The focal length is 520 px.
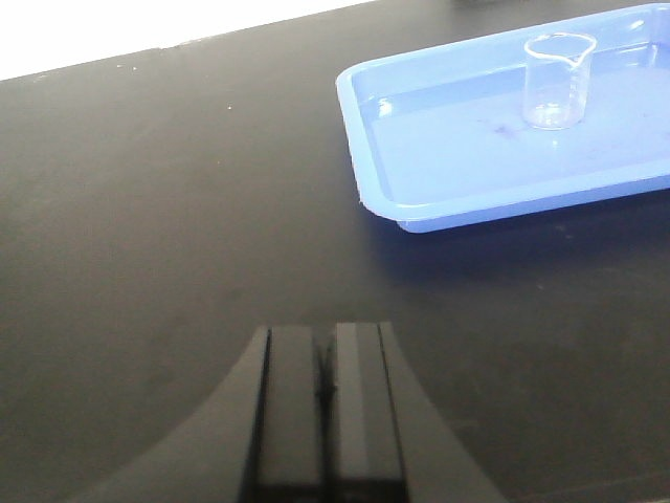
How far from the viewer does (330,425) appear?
0.09 metres

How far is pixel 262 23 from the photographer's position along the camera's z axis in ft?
2.60

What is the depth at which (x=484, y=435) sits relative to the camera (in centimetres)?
21.8

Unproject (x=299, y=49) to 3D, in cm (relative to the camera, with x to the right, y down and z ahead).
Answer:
(-2.9, -22.6, 65.5)

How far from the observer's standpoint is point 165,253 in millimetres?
364

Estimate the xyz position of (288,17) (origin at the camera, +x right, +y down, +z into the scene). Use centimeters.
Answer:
(-5.3, -32.3, 79.2)

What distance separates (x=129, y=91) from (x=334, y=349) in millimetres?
627

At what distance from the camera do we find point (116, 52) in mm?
802

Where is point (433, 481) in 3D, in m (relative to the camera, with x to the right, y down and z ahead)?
(0.014, 0.033, 0.068)

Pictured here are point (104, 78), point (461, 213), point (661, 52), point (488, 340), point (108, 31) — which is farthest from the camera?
point (108, 31)

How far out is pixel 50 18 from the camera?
771mm

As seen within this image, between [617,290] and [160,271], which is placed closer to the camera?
[617,290]

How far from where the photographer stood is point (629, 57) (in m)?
0.47

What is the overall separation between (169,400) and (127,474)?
21.1 centimetres

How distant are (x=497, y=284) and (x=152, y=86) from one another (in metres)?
0.52

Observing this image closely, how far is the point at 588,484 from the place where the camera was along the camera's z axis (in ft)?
0.64

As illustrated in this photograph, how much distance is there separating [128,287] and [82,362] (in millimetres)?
59

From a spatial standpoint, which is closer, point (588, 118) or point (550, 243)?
point (550, 243)

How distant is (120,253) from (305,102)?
0.24m

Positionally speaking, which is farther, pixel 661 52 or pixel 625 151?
pixel 661 52

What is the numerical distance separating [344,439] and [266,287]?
0.789 feet

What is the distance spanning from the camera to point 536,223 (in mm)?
313

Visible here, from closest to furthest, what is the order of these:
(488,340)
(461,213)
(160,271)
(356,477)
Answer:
(356,477), (488,340), (461,213), (160,271)
